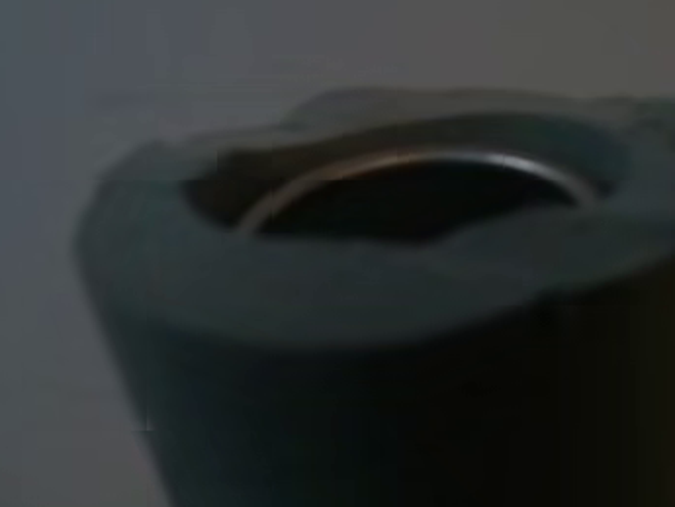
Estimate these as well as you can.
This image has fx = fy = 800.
> Point (558, 433) — depth? Round it.
7 cm
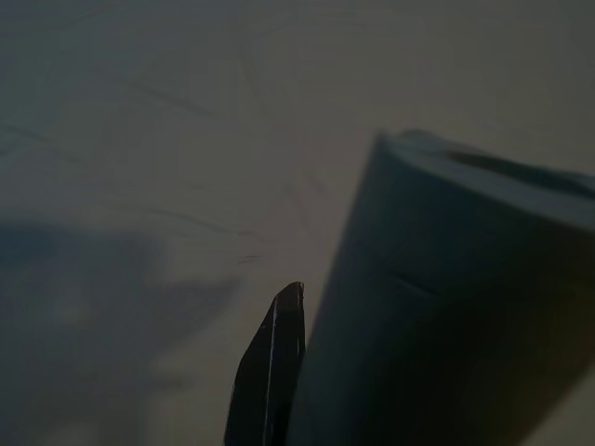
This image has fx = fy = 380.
> Point (245, 397) — depth? Round it.
7 cm
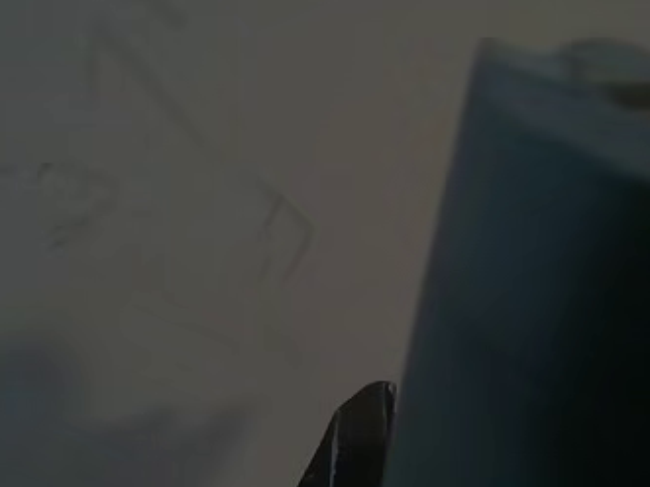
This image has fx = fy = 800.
> Point (154, 258) — depth? Round it.
19 cm
